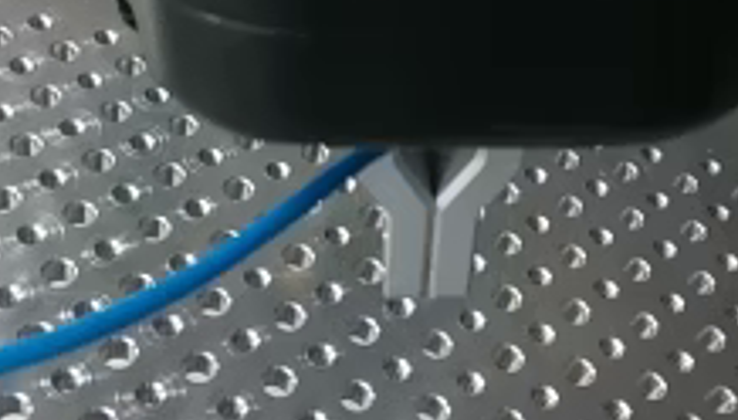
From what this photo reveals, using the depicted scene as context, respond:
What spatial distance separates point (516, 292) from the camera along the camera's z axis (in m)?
0.291

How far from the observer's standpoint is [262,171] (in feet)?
0.981

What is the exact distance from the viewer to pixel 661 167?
0.336m

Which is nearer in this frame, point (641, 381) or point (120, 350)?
point (120, 350)

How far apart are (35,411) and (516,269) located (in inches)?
5.37

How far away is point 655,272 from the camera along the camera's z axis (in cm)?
30.6

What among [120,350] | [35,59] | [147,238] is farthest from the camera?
[35,59]

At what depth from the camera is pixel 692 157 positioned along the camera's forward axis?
34.2 centimetres

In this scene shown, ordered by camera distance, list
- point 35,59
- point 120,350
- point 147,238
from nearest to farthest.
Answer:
1. point 120,350
2. point 147,238
3. point 35,59

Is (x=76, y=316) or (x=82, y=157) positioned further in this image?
(x=82, y=157)

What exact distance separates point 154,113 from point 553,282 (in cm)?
12.7

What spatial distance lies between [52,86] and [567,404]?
6.80 inches

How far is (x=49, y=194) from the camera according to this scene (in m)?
0.277

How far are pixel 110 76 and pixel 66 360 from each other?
99 millimetres

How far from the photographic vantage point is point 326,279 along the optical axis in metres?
0.279

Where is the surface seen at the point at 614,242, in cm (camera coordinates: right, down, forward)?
(7.4, 1.0, 31.1)

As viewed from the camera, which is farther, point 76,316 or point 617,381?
point 617,381

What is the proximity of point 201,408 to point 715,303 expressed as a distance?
0.507ft

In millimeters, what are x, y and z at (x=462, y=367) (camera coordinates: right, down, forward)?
(25, 41, 270)

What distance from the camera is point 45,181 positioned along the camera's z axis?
28.3 centimetres

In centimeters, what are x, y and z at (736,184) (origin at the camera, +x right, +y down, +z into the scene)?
(12.0, -0.8, 33.9)

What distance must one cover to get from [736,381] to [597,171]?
7.8cm

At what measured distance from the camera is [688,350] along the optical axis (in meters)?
0.291
